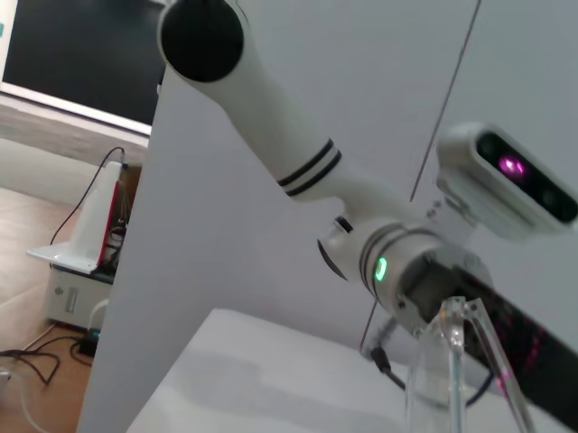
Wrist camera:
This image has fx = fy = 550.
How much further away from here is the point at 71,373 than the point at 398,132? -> 102.9 cm
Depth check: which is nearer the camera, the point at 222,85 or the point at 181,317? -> the point at 222,85
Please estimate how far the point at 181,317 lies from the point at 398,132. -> 41.3 cm
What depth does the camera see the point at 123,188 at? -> 205.0 cm
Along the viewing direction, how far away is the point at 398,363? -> 80.0 cm
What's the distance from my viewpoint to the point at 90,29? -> 426.6 cm
